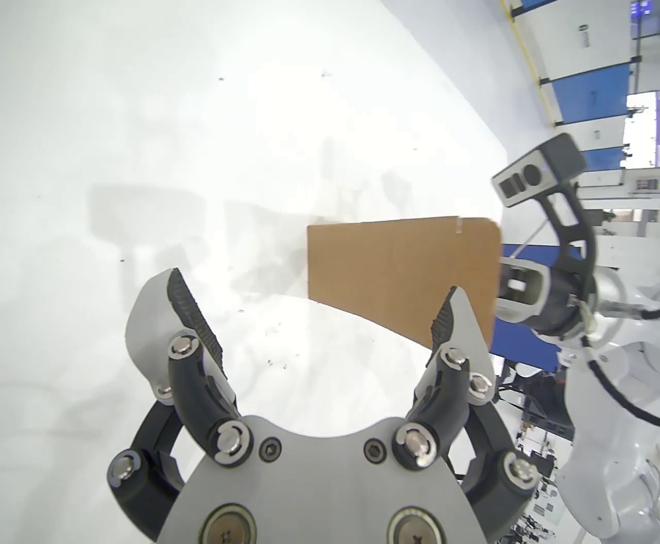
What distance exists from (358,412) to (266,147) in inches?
14.12

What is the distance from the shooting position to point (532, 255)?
4.013ft

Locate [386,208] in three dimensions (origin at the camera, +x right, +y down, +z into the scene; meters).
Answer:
(0.089, -0.096, 0.334)

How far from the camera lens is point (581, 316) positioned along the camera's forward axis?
177mm

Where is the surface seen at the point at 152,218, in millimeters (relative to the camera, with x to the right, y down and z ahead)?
(-119, -42, 170)

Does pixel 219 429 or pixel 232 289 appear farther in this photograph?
pixel 232 289

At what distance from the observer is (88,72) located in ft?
0.437

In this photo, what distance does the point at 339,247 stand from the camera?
0.217 metres

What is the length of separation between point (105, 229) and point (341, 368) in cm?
27.9

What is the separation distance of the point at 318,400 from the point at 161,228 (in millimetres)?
254

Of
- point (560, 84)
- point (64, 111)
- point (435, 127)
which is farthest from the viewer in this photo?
point (560, 84)

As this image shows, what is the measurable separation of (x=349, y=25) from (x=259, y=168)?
204 mm

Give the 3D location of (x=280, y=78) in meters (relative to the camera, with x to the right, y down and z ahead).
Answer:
(-0.036, -0.180, 0.214)

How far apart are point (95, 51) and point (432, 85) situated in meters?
0.416

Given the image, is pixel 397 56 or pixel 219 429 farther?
pixel 397 56

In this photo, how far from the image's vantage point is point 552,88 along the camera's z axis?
9.772 feet

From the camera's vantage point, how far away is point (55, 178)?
13.3 centimetres

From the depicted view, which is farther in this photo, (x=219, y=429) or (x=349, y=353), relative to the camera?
(x=349, y=353)

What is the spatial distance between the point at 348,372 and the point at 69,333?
285 millimetres

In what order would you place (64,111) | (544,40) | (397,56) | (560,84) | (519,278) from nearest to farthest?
(64,111)
(519,278)
(397,56)
(544,40)
(560,84)

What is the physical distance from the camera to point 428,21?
1410 millimetres

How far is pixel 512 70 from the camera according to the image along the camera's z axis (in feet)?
7.627

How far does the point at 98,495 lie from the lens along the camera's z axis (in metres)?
0.170
